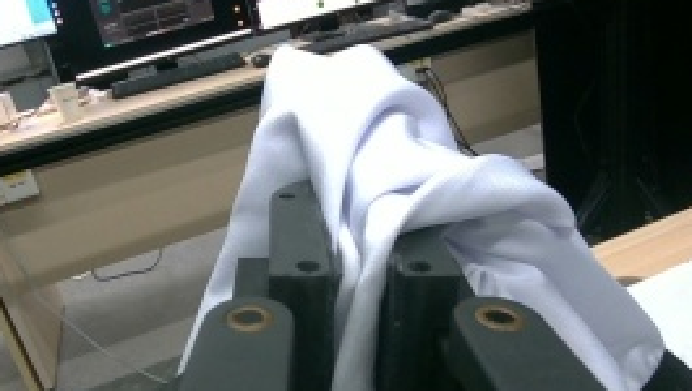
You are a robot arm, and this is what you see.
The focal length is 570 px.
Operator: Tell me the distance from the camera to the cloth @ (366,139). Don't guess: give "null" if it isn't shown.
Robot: 0.11m
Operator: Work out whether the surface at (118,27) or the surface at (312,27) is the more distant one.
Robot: The surface at (312,27)
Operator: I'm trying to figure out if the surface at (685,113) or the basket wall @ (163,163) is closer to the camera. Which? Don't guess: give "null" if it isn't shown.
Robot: null
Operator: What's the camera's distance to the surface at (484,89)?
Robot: 1.83m
